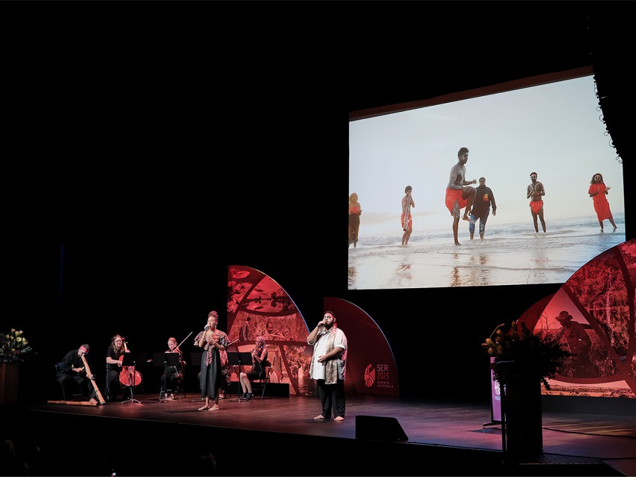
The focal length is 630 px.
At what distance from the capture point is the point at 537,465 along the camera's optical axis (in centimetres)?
509

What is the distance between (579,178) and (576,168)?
17 cm

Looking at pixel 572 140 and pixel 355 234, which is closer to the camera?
pixel 572 140

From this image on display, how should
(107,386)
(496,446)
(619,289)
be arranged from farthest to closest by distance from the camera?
(107,386)
(619,289)
(496,446)

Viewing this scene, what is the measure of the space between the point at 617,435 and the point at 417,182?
5726 mm

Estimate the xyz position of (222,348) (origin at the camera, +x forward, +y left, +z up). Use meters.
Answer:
(9.05, 1.36, -1.57)

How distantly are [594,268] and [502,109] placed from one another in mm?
3177

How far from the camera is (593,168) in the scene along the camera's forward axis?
9523mm

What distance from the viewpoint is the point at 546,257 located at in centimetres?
991

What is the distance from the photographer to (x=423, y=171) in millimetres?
11367

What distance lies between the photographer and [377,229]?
11.8 metres

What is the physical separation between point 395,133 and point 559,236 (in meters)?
3.64

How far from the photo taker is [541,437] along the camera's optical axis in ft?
18.6

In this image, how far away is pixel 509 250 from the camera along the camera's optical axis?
10336 mm

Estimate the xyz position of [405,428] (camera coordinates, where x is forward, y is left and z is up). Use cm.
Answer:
(729, -101, -219)

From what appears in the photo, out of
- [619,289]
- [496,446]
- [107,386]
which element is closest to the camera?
[496,446]

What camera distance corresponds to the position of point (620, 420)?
8.21 meters

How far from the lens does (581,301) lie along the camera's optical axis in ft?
29.9

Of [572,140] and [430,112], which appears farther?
[430,112]

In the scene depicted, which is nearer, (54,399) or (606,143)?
(606,143)

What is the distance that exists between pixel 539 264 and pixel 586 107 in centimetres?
252

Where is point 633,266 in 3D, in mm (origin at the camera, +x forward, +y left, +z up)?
(8828, -4395, -386)

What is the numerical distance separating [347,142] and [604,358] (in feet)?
20.7
